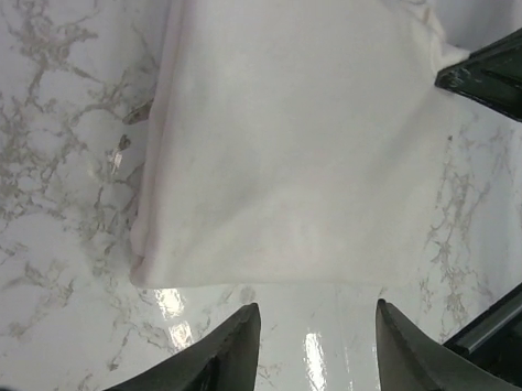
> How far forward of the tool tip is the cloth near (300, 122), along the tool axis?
0.166 meters along the approach axis.
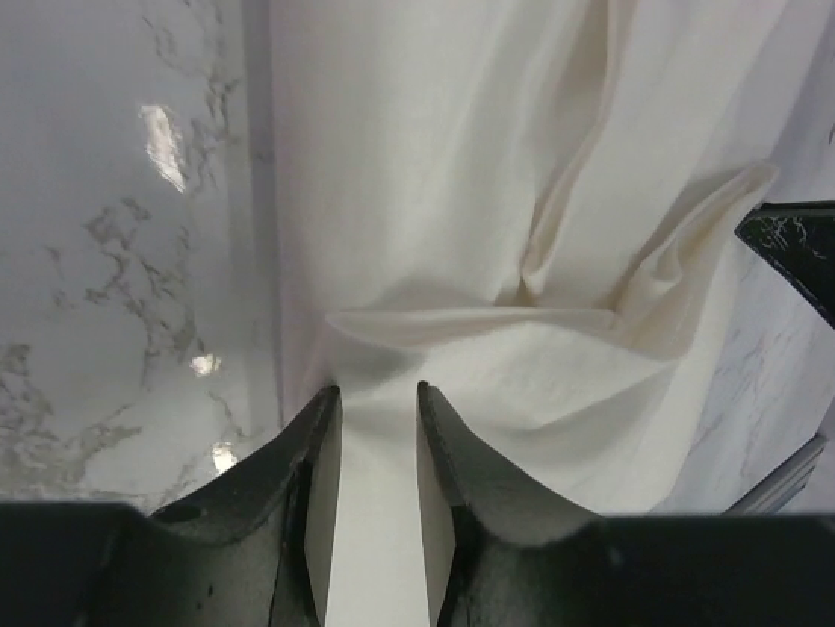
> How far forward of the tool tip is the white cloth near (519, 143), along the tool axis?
0.066 meters along the approach axis.
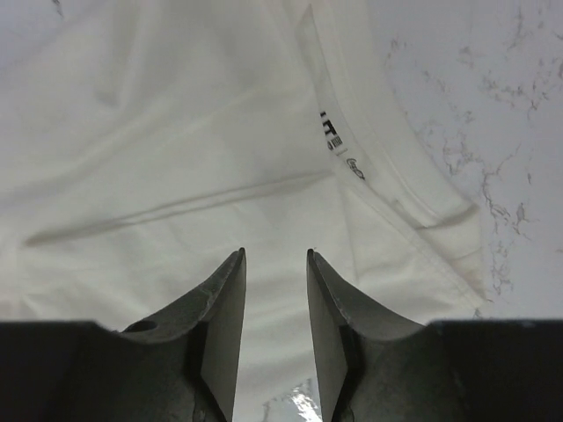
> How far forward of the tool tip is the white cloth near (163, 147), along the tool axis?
0.071 meters along the approach axis.
